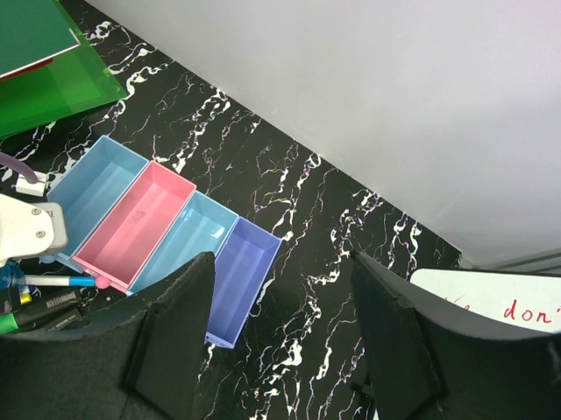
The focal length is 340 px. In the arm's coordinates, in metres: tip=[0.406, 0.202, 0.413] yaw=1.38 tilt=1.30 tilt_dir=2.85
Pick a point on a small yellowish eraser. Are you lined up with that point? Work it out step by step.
Small yellowish eraser: pixel (28, 188)
Where the gripper would land if lowered vertically: (188, 330)
Gap right in the picture ≈ -0.158 m
Gap up in the picture ≈ 0.087 m
Picture right, in the arm's axes = (cos(yaw), sin(yaw)) = (cos(1.38), sin(1.38)) = (0.190, 0.982)
Picture up, in the arm's axes = (-sin(yaw), cos(yaw)) = (-0.982, 0.190)
Move = gap right × picture right + gap up × picture up = -0.158 × (0.190, 0.982) + 0.087 × (-0.982, 0.190) = (-0.115, -0.139) m
Target = tip + move = (0.406, 0.202) + (-0.115, -0.139) = (0.291, 0.063) m
Length of the move = √((-0.115)² + (-0.139)²) = 0.180 m
Lined up (within 0.02 m)? 0.180 ≥ 0.02, so no
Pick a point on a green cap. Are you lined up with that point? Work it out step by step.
Green cap: pixel (6, 323)
Where the gripper would land if lowered vertically: (188, 330)
Gap right in the picture ≈ -0.218 m
Gap up in the picture ≈ 0.002 m
Picture right, in the arm's axes = (cos(yaw), sin(yaw)) = (cos(1.38), sin(1.38)) = (0.190, 0.982)
Picture up, in the arm's axes = (-sin(yaw), cos(yaw)) = (-0.982, 0.190)
Move = gap right × picture right + gap up × picture up = -0.218 × (0.190, 0.982) + 0.002 × (-0.982, 0.190) = (-0.043, -0.214) m
Target = tip + move = (0.406, 0.202) + (-0.043, -0.214) = (0.363, -0.012) m
Length of the move = √((-0.043)² + (-0.214)²) = 0.218 m
Lined up (within 0.02 m)? 0.218 ≥ 0.02, so no
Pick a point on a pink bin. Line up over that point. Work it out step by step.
Pink bin: pixel (117, 249)
Where the gripper would land if lowered vertically: (188, 330)
Gap right in the picture ≈ -0.112 m
Gap up in the picture ≈ 0.108 m
Picture right, in the arm's axes = (cos(yaw), sin(yaw)) = (cos(1.38), sin(1.38)) = (0.190, 0.982)
Picture up, in the arm's axes = (-sin(yaw), cos(yaw)) = (-0.982, 0.190)
Move = gap right × picture right + gap up × picture up = -0.112 × (0.190, 0.982) + 0.108 × (-0.982, 0.190) = (-0.127, -0.089) m
Target = tip + move = (0.406, 0.202) + (-0.127, -0.089) = (0.279, 0.113) m
Length of the move = √((-0.127)² + (-0.089)²) = 0.155 m
Lined up already (within 0.02 m)? 0.155 ≥ 0.02, so no
